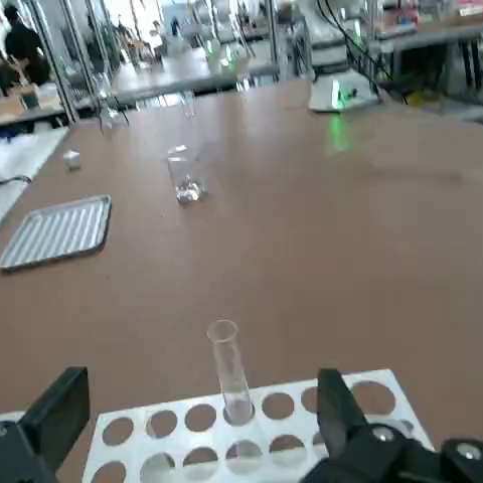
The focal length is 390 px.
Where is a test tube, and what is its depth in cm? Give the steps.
Position in the image: (222, 331)
Edges: (218, 375), (242, 369)
Apparent size = sqrt((242 - 218)^2 + (375 - 369)^2) = 25 px
True size: about 1.7 cm
Distance from the camera = focal length * true size / apparent size = 390 * 1.7 / 25 = 26.5 cm
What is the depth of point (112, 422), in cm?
29.0
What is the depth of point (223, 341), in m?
0.248
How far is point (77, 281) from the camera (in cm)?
64.2
